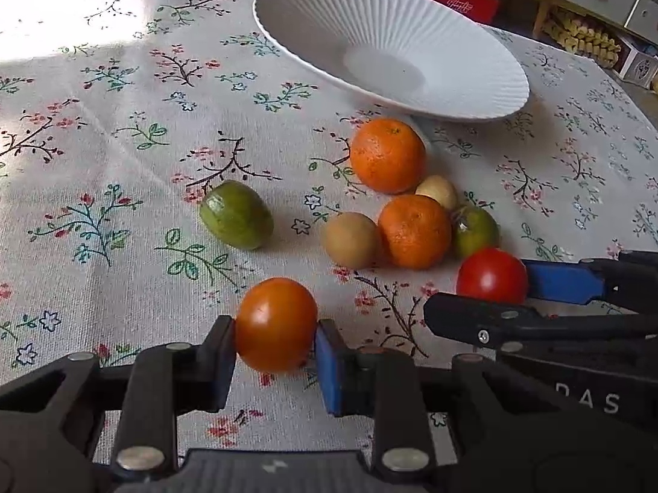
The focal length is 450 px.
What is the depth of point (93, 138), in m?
0.241
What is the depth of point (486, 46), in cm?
32.8
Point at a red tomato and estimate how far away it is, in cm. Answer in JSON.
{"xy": [493, 276], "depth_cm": 18.2}
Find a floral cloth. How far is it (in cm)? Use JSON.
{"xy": [11, 222], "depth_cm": 19.6}
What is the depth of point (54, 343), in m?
0.163
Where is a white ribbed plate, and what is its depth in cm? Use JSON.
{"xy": [389, 44], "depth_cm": 34.9}
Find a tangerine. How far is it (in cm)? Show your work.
Location: (386, 148)
Endpoints: (350, 154), (425, 157)
Size in the image = √((425 - 350)² + (157 - 154)²) = 75 px
Actual size ≈ 4.1 cm
Distance from the camera = focal length · actual size / size in the image = 450 · 4.1 / 75 = 24.6 cm
